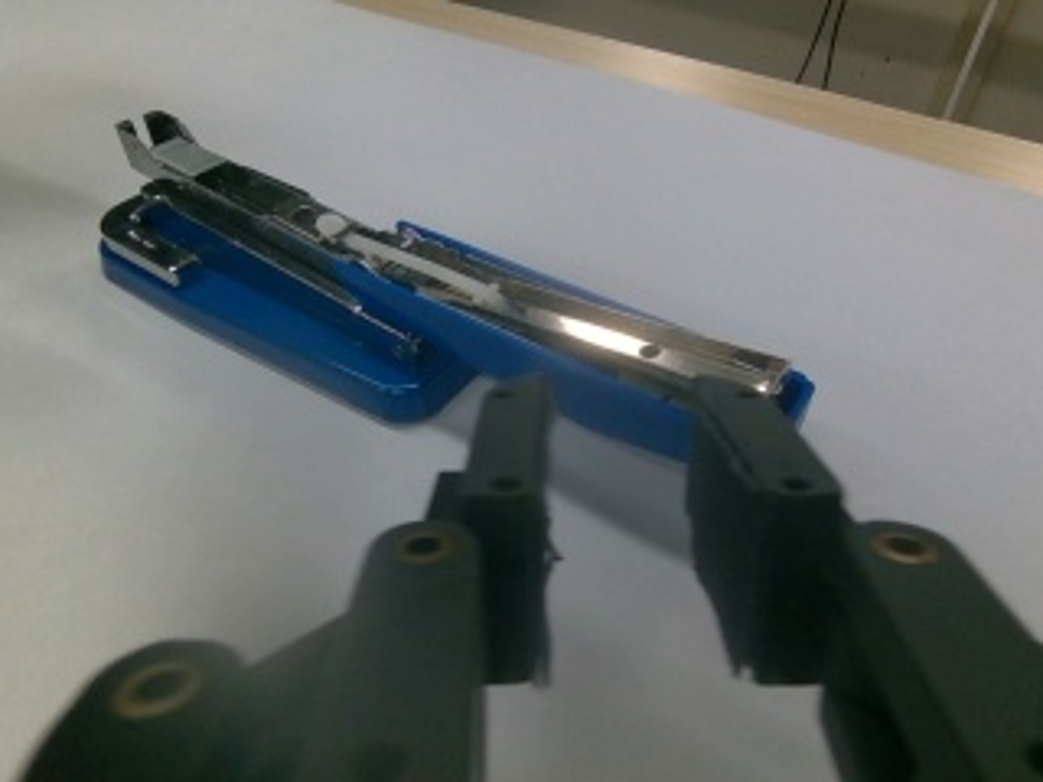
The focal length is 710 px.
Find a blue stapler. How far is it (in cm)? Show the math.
Pixel: (386, 314)
Edge pixels: (400, 422), (469, 250)
Size in pixels = √((469 - 400)² + (422 - 250)²) = 185 px
Actual size ≈ 4.6 cm
Distance from the camera = focal length · actual size / size in pixels = 710 · 4.6 / 185 = 17.7 cm
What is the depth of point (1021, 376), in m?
0.19
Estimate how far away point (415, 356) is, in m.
0.17
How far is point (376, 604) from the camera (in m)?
0.06
